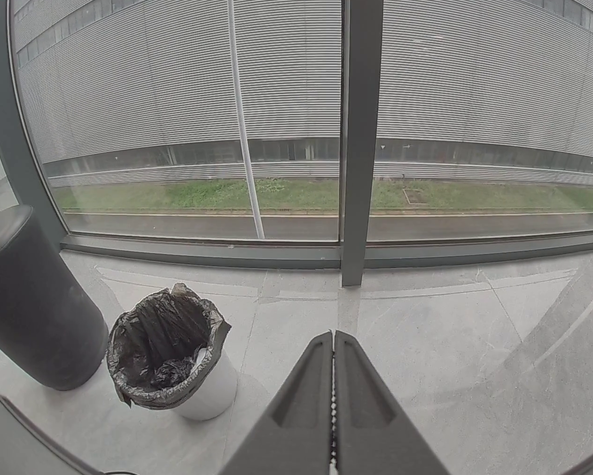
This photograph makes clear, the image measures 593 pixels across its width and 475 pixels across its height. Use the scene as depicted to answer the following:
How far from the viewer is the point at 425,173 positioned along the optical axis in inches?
27.21

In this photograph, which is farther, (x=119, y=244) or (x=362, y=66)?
(x=119, y=244)

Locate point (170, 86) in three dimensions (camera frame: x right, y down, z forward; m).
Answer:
(-0.398, -0.440, 0.624)

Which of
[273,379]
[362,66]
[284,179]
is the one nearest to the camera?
[362,66]

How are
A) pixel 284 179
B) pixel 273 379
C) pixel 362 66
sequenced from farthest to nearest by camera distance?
1. pixel 284 179
2. pixel 273 379
3. pixel 362 66

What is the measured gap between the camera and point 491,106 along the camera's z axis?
0.52 m

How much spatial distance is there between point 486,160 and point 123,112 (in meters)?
1.24

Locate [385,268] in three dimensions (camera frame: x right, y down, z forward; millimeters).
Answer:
(313, 116, 835)

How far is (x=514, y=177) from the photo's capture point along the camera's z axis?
2.097 feet

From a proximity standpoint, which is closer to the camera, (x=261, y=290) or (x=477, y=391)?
(x=477, y=391)

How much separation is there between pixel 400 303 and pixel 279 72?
76.5 centimetres

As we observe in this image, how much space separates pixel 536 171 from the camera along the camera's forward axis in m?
0.61

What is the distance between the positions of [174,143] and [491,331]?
45.53 inches

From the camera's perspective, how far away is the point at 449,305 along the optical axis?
2.219 feet

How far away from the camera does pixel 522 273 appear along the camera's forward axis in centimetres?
70.0

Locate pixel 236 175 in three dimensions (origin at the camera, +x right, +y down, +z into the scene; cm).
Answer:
(-20.1, -20.0, 78.4)

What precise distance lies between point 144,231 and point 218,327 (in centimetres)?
78.1

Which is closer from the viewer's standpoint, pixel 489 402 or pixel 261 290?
pixel 489 402

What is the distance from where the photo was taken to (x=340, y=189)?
0.72m

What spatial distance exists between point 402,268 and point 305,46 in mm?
771

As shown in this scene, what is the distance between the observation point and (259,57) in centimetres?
55.2

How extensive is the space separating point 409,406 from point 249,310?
0.51 meters

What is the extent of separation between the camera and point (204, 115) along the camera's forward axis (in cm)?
67.3
